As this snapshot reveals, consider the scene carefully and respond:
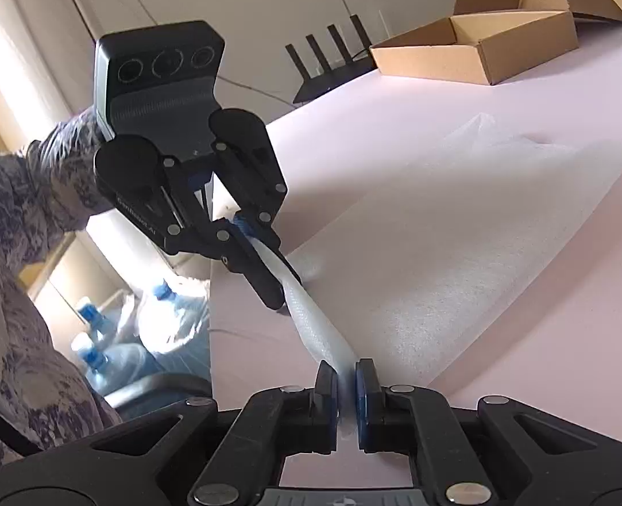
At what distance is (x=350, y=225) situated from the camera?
286 mm

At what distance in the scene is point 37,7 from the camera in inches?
34.16

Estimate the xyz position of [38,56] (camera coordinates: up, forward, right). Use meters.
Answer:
(0.547, 0.923, -0.766)

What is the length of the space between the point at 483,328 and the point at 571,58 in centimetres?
39.5

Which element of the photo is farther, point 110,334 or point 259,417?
point 110,334

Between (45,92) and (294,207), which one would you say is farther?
(45,92)

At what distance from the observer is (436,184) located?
10.93 inches

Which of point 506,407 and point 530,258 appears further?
point 530,258

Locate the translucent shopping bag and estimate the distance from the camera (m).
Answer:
(469, 251), 0.209 m

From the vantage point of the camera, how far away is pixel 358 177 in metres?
0.347

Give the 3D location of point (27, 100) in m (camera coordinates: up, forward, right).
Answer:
(0.441, 0.983, -0.825)

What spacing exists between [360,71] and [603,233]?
1.296 m

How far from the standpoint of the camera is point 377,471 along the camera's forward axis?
137 millimetres

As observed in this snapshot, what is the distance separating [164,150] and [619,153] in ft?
0.951

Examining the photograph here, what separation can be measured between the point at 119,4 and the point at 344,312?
1.522 m

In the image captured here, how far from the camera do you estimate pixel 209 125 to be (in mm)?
284

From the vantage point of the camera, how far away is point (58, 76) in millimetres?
984

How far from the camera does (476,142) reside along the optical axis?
0.989 feet
